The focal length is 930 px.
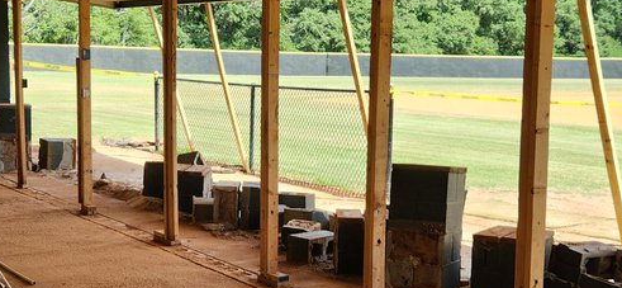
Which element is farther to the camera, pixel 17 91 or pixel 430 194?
pixel 17 91

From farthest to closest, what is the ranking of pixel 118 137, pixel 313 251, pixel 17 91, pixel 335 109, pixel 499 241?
pixel 335 109 → pixel 118 137 → pixel 17 91 → pixel 313 251 → pixel 499 241

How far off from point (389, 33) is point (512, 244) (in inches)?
72.3

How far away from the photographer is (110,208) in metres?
10.9

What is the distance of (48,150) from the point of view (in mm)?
14190

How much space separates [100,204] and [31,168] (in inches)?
151

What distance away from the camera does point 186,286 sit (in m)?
7.30

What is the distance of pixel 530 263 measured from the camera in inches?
202

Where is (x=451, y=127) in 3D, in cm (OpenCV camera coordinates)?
(313, -36, 2087)

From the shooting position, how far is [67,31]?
37.2m

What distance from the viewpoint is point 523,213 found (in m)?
5.15

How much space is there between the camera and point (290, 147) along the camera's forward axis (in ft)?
58.0

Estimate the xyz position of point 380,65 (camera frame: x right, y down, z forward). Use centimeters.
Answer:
(46, -51, 618)

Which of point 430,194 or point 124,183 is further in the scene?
point 124,183

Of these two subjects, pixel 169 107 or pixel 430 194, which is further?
pixel 169 107

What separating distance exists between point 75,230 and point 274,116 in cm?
324

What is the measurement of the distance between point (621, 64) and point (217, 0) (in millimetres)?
16377

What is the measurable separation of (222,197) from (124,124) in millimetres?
12051

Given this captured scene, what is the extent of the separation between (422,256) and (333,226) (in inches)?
43.9

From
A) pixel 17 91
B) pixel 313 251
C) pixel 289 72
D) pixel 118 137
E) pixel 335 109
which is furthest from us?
pixel 289 72

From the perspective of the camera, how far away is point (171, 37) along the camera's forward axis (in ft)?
28.8

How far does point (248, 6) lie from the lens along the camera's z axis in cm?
3062

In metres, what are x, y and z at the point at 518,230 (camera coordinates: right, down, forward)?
(1.16, 0.48, 5.23)
